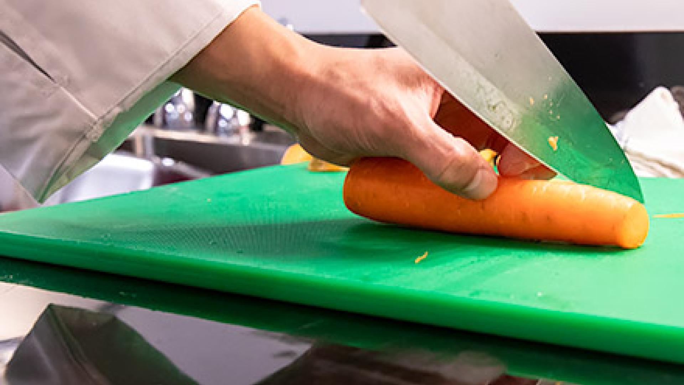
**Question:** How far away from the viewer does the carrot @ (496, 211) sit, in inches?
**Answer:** Looks like 24.4 inches.

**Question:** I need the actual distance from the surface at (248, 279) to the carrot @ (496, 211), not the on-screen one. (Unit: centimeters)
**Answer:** Approximately 14.2 centimeters.

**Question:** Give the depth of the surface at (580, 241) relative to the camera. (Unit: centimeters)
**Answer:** About 60.2 centimeters from the camera.

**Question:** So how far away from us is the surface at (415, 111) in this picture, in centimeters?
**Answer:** It's 59.2 centimeters away.

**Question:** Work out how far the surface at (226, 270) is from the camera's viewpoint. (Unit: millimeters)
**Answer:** Around 562 millimeters.

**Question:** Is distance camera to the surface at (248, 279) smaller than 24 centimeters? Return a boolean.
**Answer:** False

